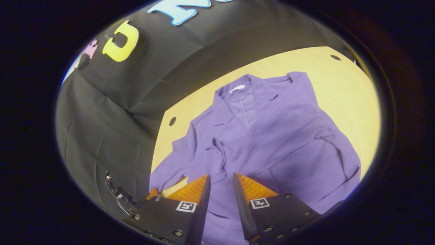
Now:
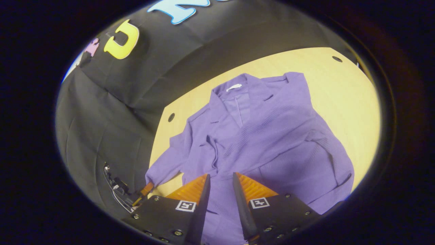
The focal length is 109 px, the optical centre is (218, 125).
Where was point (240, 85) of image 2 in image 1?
[244, 86]
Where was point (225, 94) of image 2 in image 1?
[229, 96]
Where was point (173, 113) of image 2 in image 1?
[174, 117]
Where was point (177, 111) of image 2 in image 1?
[179, 115]
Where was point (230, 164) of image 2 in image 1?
[240, 167]
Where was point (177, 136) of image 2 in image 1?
[180, 140]
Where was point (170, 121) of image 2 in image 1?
[172, 126]
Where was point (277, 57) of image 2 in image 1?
[278, 58]
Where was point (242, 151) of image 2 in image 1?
[252, 152]
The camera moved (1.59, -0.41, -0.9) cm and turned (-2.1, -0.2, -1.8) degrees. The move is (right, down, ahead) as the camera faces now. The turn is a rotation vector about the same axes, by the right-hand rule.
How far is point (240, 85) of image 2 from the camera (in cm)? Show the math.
Same point in image 1: (244, 86)
Lens distortion: too large to triangulate
Estimated depth ≈ 32.8 cm
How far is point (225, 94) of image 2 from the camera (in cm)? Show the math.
Same point in image 1: (229, 96)
Lens distortion: too large to triangulate
Estimated depth ≈ 35.6 cm
